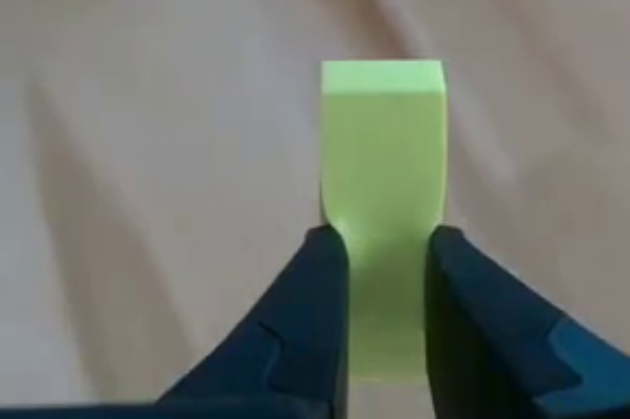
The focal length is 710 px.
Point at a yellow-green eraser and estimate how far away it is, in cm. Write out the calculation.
Position in the image: (381, 94)
Edge pixels: (384, 61), (384, 376)
Apparent span = 376 - 61 = 315 px
True span ~ 4.5 cm
Distance from the camera = focal length * true span / apparent span = 710 * 4.5 / 315 = 10.1 cm
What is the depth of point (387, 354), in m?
0.101
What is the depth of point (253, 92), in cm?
20.8
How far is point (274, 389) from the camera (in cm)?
6.1
